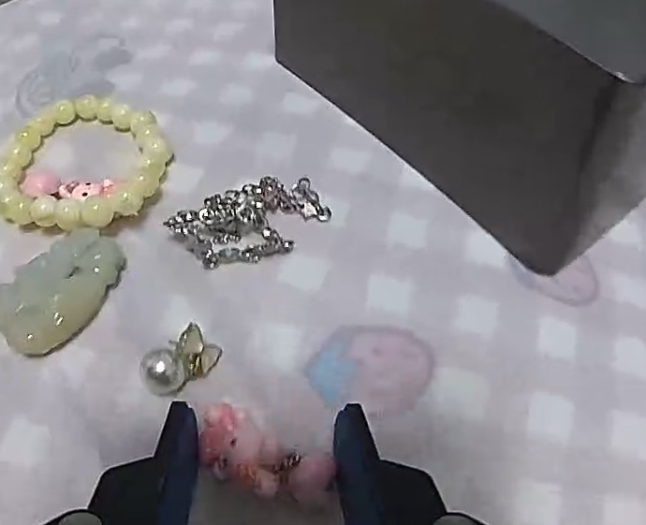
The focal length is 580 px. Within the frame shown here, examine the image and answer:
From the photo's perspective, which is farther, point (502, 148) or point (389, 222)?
point (389, 222)

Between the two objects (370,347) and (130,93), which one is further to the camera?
(130,93)

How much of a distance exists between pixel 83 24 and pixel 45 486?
222 mm

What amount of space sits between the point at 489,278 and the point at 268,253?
6.3 centimetres

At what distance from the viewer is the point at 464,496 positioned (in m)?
0.121

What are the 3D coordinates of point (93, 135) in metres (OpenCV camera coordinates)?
(-0.083, -0.047, 0.195)

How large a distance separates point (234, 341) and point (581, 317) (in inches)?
3.82

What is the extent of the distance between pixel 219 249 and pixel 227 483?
68 millimetres

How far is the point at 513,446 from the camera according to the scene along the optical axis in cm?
12.9

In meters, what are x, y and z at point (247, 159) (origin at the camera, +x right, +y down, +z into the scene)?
(-0.025, -0.034, 0.188)

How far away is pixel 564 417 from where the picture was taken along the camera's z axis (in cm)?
13.4

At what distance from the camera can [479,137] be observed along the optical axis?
0.155 m

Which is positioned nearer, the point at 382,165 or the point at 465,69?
the point at 465,69

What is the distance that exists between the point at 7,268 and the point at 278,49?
0.436 ft

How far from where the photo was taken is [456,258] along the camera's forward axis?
165 mm

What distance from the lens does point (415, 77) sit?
165mm

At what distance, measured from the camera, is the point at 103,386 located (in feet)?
0.442

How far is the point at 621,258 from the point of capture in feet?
0.549

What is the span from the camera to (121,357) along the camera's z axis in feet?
0.460

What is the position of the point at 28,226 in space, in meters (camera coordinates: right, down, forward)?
(-0.093, -0.012, 0.167)

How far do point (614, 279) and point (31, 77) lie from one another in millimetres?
241

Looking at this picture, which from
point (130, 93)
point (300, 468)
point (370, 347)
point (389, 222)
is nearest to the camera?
point (300, 468)

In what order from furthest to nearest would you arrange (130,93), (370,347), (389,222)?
(130,93) → (389,222) → (370,347)
